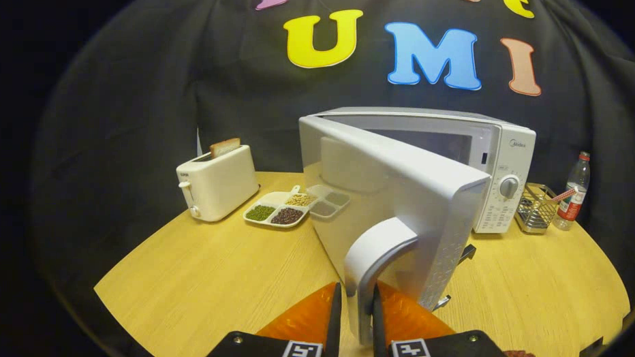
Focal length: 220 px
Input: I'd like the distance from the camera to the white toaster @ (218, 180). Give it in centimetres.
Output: 50.7
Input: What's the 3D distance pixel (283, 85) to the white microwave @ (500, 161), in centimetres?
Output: 76.2
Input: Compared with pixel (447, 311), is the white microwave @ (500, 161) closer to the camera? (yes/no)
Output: No.
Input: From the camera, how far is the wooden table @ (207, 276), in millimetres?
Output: 335
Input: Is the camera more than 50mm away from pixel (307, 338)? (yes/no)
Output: Yes.
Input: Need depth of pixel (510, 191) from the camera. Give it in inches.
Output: 10.7
